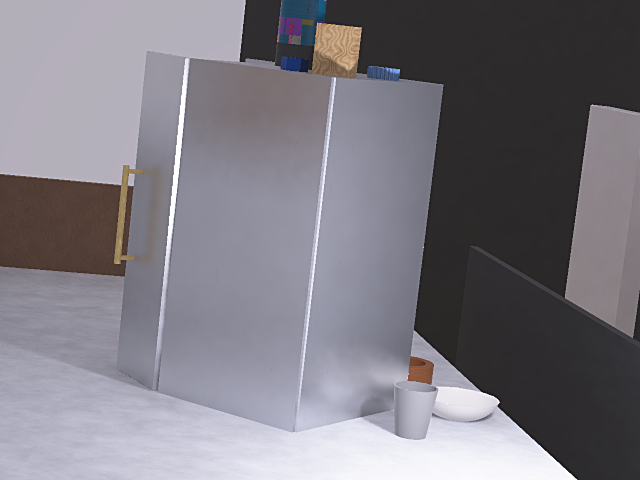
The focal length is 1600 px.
Depth reading at the gear at pixel column 383, row 73? (Unit: metres) Roughly is fine. Answer: 2.6
Need depth of the bowl at pixel column 463, row 404 from the camera. (Unit: metres) Roughly is fine. Answer: 2.8
Work out how far the block at pixel column 336, row 50 is from the point at column 421, row 323. (Unit: metres) Roughly is fine. Answer: 4.8
How far is the point at column 134, row 409 from the point at column 371, row 214? (Unit: metres) Roughly is fine. Answer: 0.5
What is the true 3D distance from the gear at pixel column 383, row 73 to the bowl at pixel column 463, row 404? (Unit: metres) Roughly is fine. Answer: 0.6
